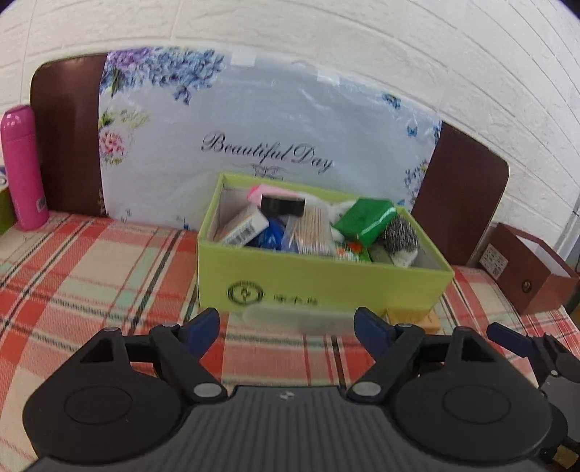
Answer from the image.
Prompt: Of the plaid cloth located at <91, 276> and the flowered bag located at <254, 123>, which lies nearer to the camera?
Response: plaid cloth

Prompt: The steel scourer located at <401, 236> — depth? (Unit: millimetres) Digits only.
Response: 292

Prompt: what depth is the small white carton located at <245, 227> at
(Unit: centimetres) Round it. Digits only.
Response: 26

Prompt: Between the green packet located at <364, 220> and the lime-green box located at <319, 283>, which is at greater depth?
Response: green packet

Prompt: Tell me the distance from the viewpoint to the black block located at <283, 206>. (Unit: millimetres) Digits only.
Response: 277

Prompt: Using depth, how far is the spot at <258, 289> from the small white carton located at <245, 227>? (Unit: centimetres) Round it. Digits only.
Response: 6

